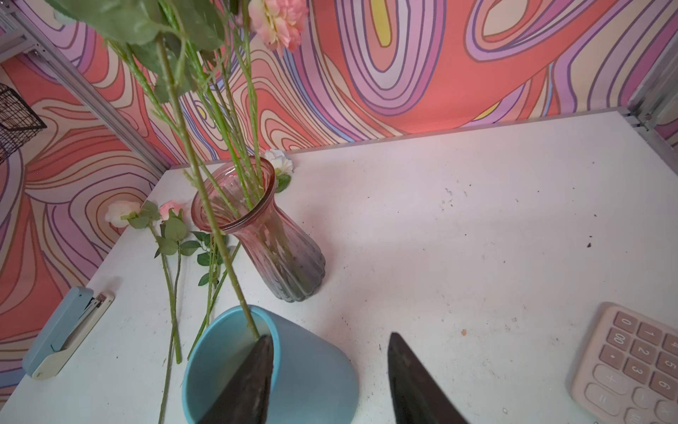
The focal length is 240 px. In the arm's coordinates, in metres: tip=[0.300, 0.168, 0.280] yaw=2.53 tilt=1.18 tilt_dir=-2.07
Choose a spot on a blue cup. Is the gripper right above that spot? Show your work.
Blue cup: pixel (314, 382)
Going straight down, the gripper lands at: (383, 402)
Offset right in the image ~ -0.042 m
Offset up in the image ~ 0.002 m
Image right, in the arm's axes = (cos(yaw), sin(yaw)) = (cos(2.53), sin(2.53)) = (-0.819, 0.574)
Image up, in the arm's axes = (-sin(yaw), cos(yaw)) = (-0.574, -0.819)
Move = offset right * image right + offset up * image up = -0.042 * (-0.819, 0.574) + 0.002 * (-0.574, -0.819) = (0.033, -0.026) m
Goal = tip + move = (0.300, 0.168) + (0.033, -0.026) = (0.333, 0.142) m
Distance to move = sqrt(0.033**2 + (-0.026)**2) = 0.042 m
Lined up (within 0.02 m)? 0.042 >= 0.02, so no
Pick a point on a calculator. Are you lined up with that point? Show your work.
Calculator: pixel (608, 386)
Going straight down, the gripper lands at: (383, 402)
Offset right in the image ~ 0.227 m
Offset up in the image ~ 0.010 m
Image right, in the arm's axes = (cos(yaw), sin(yaw)) = (cos(2.53), sin(2.53)) = (-0.819, 0.574)
Image up, in the arm's axes = (-sin(yaw), cos(yaw)) = (-0.574, -0.819)
Move = offset right * image right + offset up * image up = 0.227 * (-0.819, 0.574) + 0.010 * (-0.574, -0.819) = (-0.192, 0.122) m
Goal = tip + move = (0.300, 0.168) + (-0.192, 0.122) = (0.108, 0.290) m
Distance to move = sqrt((-0.192)**2 + 0.122**2) = 0.227 m
Lined up (within 0.02 m)? 0.227 >= 0.02, so no
